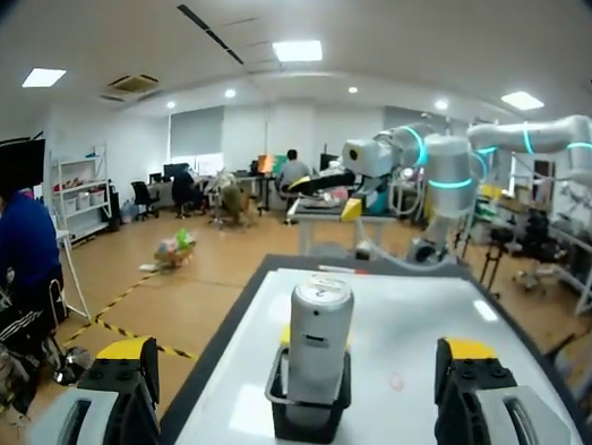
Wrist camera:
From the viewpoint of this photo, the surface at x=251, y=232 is 363cm away.
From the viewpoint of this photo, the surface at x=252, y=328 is 40cm away.
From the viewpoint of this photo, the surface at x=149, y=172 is 480cm away.
